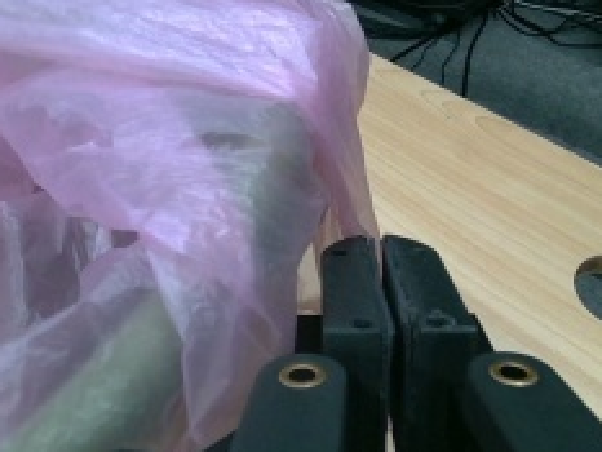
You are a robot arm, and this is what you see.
How far is the spot at pixel 409,65 from me, looking through this camera? Tell me briefly.
=> Estimated at 1564 mm.
How far is the spot at pixel 567,184 from me, looking through this camera? Tell me briefly.
=> Estimated at 348 mm.
How far is the spot at pixel 430,226 from me, looking through this camera? Tell me briefly.
=> Estimated at 331 mm.
How far is the spot at pixel 505,96 from me, looking through this camera? Tell me briefly.
=> Estimated at 1461 mm.
How far is the spot at pixel 536,406 from me, looking through this camera? Tell me briefly.
=> Estimated at 61 mm.
How far is the spot at pixel 567,76 from me, looking through this camera? Tell me briefly.
=> Estimated at 1507 mm.
Report the depth value at the spot at pixel 419,256. Tell me briefly.
=> 98 mm or so.
Find the real distance, not the image one, between the spot at pixel 409,65 and the spot at pixel 430,226. Tell me briefly.
=> About 1330 mm, straight-line.
